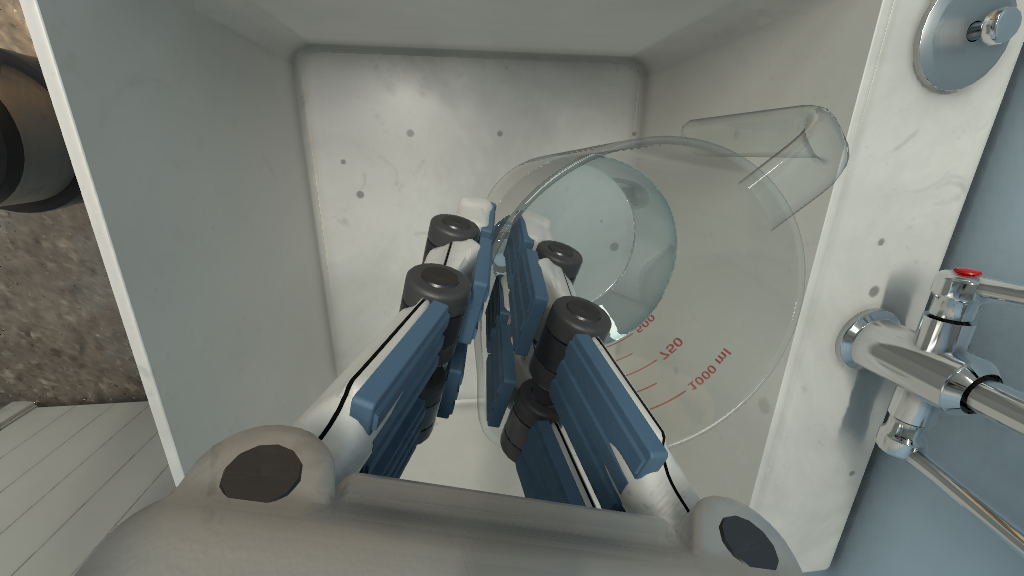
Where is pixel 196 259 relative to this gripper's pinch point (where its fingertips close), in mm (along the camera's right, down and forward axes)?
(-238, -21, 177)

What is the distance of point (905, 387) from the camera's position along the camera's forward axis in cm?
30.0

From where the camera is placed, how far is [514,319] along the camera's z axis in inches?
4.55

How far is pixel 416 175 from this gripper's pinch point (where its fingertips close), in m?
0.448

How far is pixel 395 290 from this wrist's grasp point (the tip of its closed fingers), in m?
0.482

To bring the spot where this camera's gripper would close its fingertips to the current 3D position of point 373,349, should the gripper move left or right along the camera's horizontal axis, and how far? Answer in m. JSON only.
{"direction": "left", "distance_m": 0.017}

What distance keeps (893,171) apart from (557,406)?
352 mm

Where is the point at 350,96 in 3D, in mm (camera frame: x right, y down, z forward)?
(-199, -235, 514)

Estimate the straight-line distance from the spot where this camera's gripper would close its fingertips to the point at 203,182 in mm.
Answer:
314

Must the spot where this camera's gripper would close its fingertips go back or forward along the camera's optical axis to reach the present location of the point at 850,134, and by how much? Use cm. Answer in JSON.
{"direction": "forward", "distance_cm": 13.8}

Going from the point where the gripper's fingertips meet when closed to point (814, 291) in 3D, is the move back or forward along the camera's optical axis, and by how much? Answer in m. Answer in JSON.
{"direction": "forward", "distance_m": 0.177}

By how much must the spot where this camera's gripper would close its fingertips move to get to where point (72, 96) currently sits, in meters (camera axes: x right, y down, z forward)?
(-0.232, -0.103, 0.079)

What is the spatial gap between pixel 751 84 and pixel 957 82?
0.433 ft

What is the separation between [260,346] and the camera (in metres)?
0.418

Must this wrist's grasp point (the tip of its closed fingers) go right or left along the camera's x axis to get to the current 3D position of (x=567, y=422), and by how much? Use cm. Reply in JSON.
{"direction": "right", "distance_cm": 2.0}

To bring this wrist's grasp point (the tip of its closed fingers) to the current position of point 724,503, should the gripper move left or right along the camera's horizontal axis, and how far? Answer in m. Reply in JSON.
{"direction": "right", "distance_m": 0.039}

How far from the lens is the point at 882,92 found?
0.918 ft

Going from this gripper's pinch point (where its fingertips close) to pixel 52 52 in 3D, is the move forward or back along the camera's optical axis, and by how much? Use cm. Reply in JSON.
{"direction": "forward", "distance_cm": 6.9}

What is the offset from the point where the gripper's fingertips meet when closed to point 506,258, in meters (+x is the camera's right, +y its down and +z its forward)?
(0.006, -0.009, 0.003)

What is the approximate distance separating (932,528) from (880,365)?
16.6 centimetres
